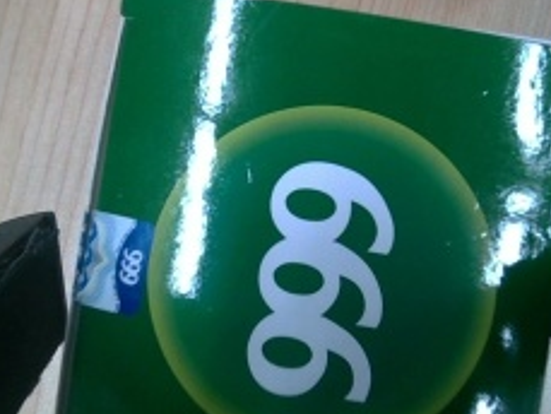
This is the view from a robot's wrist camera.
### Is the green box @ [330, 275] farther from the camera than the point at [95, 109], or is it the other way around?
The point at [95, 109]

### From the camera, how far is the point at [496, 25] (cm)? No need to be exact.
16 cm

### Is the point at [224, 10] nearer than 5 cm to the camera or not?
No

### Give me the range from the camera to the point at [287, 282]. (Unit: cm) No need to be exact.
8 cm

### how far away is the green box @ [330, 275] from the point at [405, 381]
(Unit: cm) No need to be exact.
2 cm

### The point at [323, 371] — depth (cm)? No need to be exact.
8 cm

